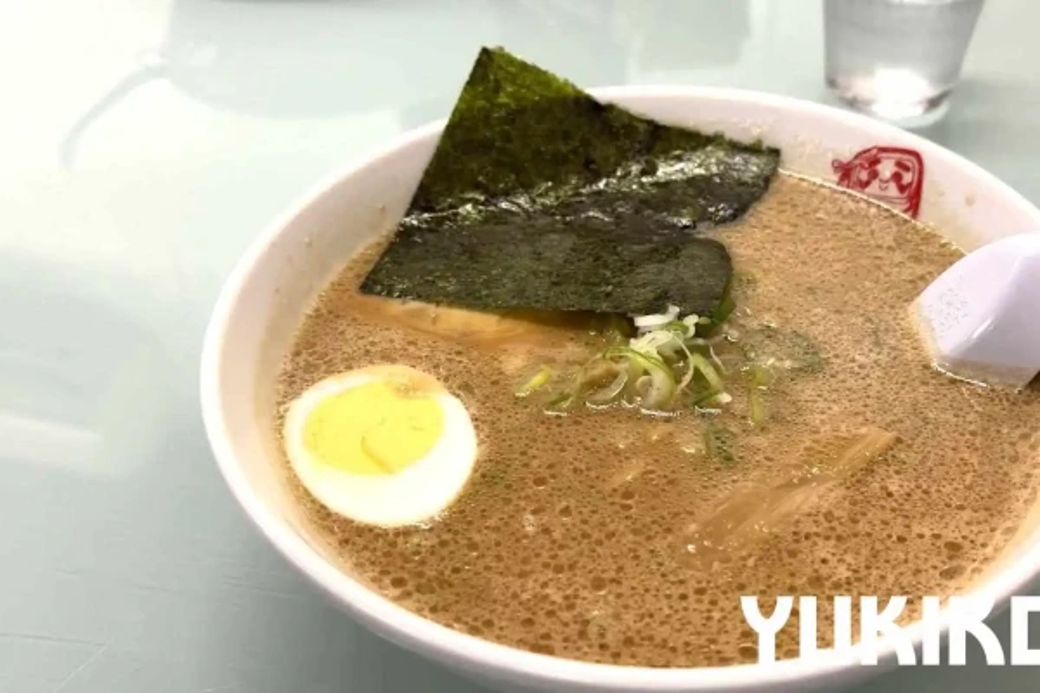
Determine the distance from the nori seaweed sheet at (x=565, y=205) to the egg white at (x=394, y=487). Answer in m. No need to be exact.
Close to 0.12 metres.

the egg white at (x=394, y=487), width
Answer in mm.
I'd put it at 43 millimetres.

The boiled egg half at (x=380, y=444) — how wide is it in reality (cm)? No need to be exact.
That'd be about 5 centimetres.

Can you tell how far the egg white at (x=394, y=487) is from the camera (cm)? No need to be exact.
Roughly 39 centimetres from the viewpoint.

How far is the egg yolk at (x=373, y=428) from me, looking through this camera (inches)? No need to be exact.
Roughly 16 inches.

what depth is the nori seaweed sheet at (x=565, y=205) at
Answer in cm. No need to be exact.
Estimated at 49 centimetres.

